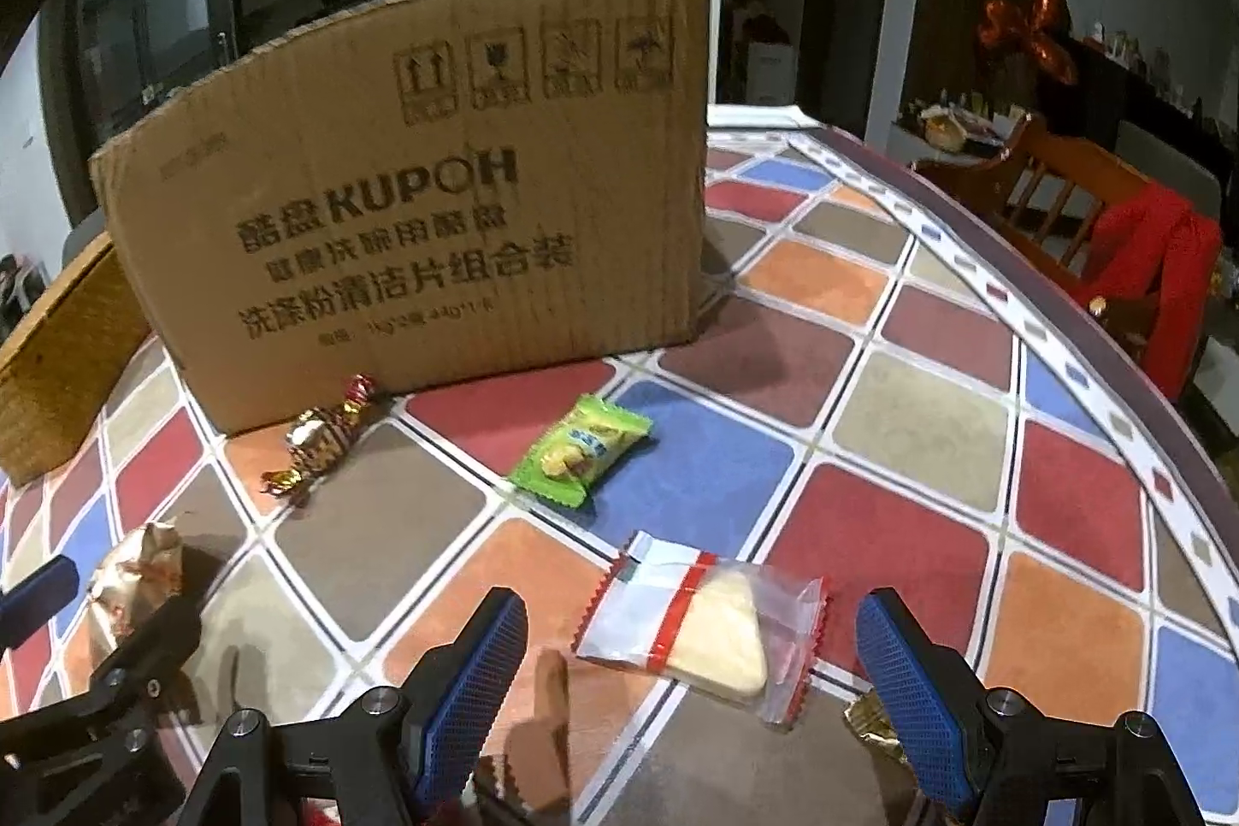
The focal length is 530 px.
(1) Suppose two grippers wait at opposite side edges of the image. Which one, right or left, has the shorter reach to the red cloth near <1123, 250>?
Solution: right
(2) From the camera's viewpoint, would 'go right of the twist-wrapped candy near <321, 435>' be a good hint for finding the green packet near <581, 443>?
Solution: yes
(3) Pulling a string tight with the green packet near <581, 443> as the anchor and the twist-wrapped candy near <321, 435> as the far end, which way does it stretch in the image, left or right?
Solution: left
